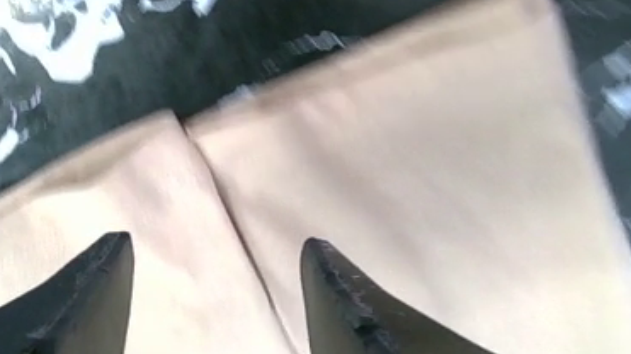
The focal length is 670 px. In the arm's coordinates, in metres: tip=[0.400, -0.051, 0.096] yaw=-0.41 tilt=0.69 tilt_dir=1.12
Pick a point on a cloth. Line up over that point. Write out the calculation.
Cloth: pixel (431, 150)
Going straight down, the gripper lands at: (209, 186)
Gap right in the image ≈ 0.077 m
Gap up in the image ≈ 0.014 m
Image right, in the arm's axes = (cos(yaw), sin(yaw)) = (cos(-0.41), sin(-0.41)) = (0.917, -0.399)
Image up, in the arm's axes = (-sin(yaw), cos(yaw)) = (0.399, 0.917)
Move = gap right · image right + gap up · image up = 0.077 · (0.917, -0.399) + 0.014 · (0.399, 0.917) = (0.076, -0.018) m
New position = tip + move = (0.400, -0.051) + (0.076, -0.018) = (0.476, -0.069) m
Length of the move = √(0.076² + (-0.018)²) = 0.078 m
Lined up to begin with (within 0.02 m)? 0.078 ≥ 0.02, so no
